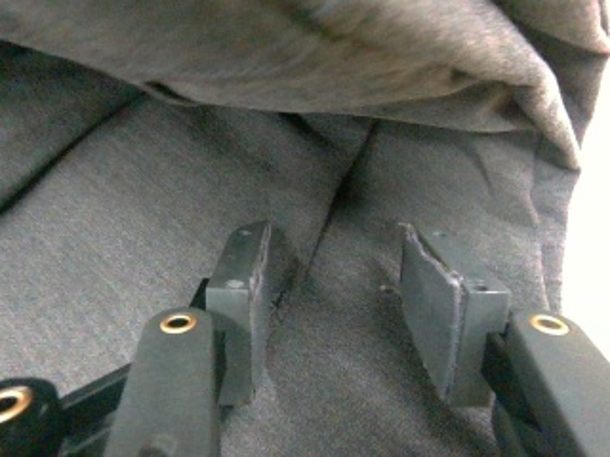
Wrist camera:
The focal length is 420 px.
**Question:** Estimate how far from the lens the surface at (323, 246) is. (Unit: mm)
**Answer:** It's roughly 121 millimeters from the lens.

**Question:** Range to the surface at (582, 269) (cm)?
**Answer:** The depth is 10.4 centimeters.

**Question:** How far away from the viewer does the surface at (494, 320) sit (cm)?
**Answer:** It's 7.0 centimeters away.

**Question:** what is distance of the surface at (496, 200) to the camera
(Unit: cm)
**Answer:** Close to 11.4 centimeters.

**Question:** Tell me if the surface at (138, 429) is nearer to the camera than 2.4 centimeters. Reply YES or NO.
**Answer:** NO.

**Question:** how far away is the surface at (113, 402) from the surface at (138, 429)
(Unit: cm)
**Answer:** Just about 2.1 centimeters.

